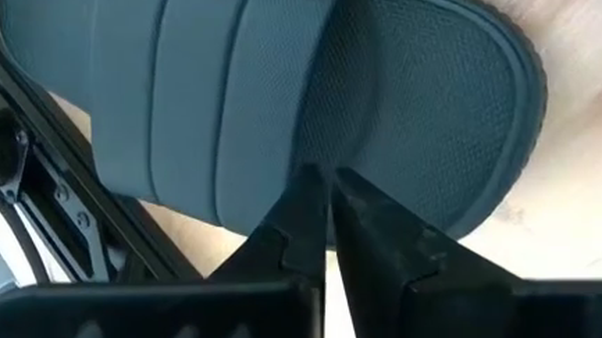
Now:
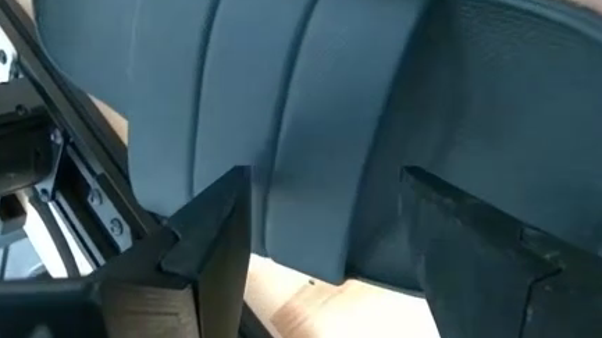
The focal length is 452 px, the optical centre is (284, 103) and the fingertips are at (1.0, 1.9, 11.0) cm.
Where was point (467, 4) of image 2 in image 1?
out of view
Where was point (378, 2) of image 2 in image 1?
out of view
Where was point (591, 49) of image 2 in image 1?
[475, 33]
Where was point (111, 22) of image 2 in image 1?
[73, 23]
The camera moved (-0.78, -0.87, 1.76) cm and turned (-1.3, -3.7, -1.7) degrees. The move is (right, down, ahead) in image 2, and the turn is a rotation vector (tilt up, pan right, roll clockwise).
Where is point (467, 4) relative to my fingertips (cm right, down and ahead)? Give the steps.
Match in image 1: out of view, so can't triangulate
Depth by eye ≈ 11.4 cm
Right of the camera = (x - centre x) · depth / focal length = (467 - 284) · 11.4 / 452 = 4.6 cm
Down from the camera = (y - centre y) · depth / focal length = (4 - 103) · 11.4 / 452 = -2.5 cm
Offset = (right, down, depth) - fingertips = (4.6, -2.5, 11.4) - (1.0, 1.9, 11.0) = (3.6, -4.4, 0.4) cm
Between the fingers? no
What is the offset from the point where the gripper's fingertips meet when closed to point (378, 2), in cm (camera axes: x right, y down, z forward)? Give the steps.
Match in image 1: out of view, so can't triangulate
Depth by eye ≈ 10.3 cm
Right of the camera = (x - centre x) · depth / focal length = (378 - 284) · 10.3 / 452 = 2.1 cm
Down from the camera = (y - centre y) · depth / focal length = (2 - 103) · 10.3 / 452 = -2.3 cm
Offset = (right, down, depth) - fingertips = (2.1, -2.3, 10.3) - (1.0, 1.9, 11.0) = (1.1, -4.2, -0.7) cm
Between the fingers? no
